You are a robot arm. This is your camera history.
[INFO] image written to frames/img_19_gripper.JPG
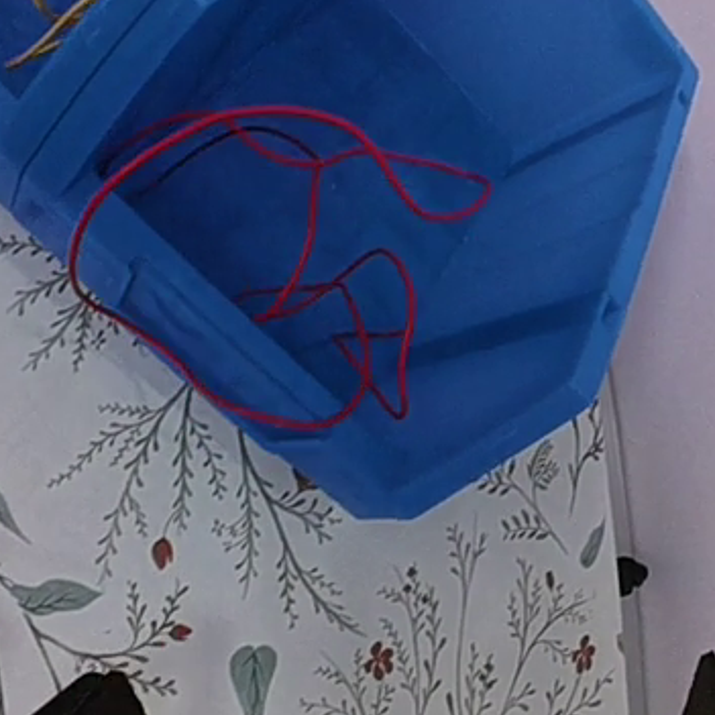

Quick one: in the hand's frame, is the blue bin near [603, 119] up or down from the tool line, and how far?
up by 6.0cm
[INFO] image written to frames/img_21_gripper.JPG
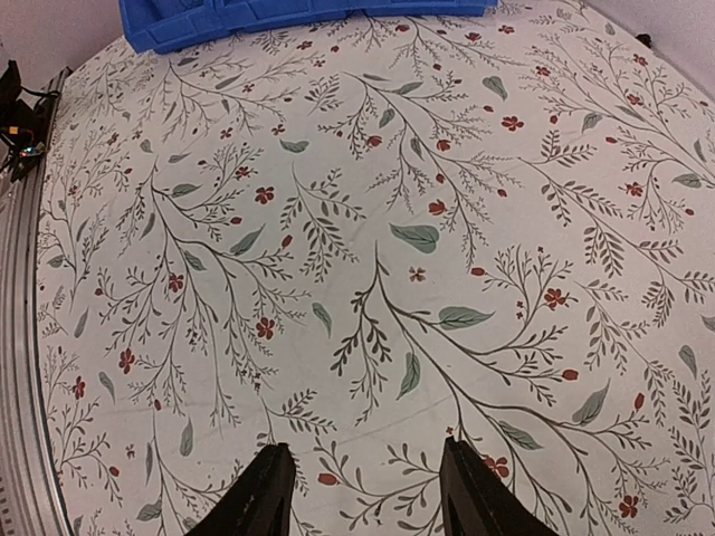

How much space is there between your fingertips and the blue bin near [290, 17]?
approx. 42.1cm
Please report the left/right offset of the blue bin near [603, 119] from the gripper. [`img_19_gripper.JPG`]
right by 9.4cm
